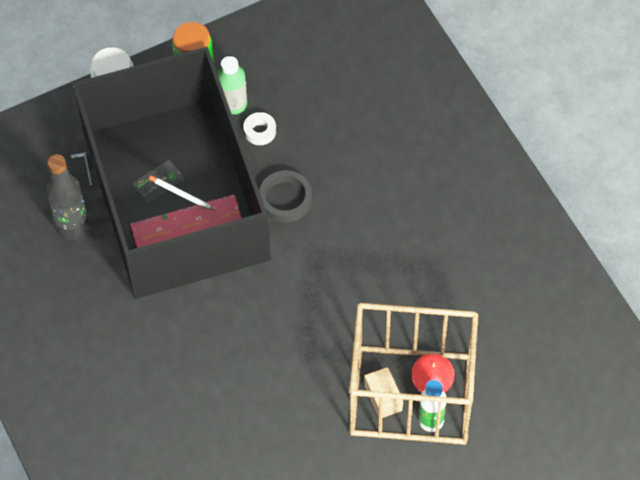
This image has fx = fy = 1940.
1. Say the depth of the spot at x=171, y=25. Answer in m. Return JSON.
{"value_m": 4.93}
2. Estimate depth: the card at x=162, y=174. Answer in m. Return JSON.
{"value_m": 3.66}
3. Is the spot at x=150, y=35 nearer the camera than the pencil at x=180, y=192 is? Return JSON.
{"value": false}
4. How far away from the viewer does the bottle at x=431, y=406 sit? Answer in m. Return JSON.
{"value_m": 3.32}
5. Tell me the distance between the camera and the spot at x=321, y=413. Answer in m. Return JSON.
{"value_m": 3.43}
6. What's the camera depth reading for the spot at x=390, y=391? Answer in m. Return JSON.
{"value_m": 3.40}
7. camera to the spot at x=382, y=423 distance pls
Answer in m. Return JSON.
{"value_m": 3.42}
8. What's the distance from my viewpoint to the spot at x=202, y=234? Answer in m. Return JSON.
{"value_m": 3.41}
